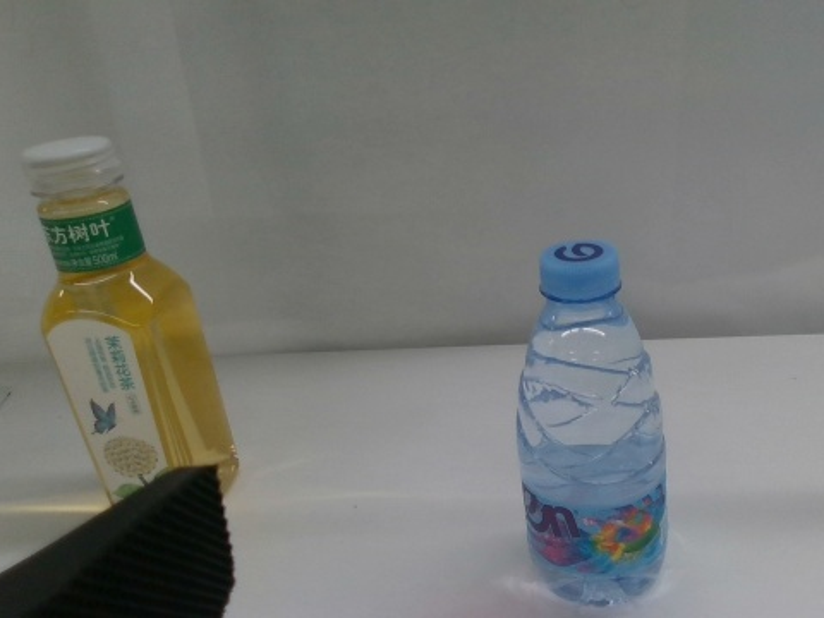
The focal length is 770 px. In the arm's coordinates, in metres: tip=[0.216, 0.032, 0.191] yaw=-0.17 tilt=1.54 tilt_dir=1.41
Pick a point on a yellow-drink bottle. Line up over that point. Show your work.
Yellow-drink bottle: at (129, 327)
Spot straight below the gripper: below the picture
Error right in the picture ≈ -0.201 m
Error up in the picture ≈ 0.245 m
Picture right, in the arm's axes = (cos(yaw), sin(yaw)) = (cos(-0.17), sin(-0.17)) = (0.986, -0.169)
Picture up, in the arm's axes = (-sin(yaw), cos(yaw)) = (0.169, 0.986)
Move = error right × picture right + error up × picture up = -0.201 × (0.986, -0.169) + 0.245 × (0.169, 0.986) = (-0.157, 0.276) m
Target = tip + move = (0.216, 0.032) + (-0.157, 0.276) = (0.059, 0.308) m
Distance to move = √((-0.157)² + 0.276²) = 0.318 m
Lined up before moving (within 0.02 m)? 0.318 ≥ 0.02, so no
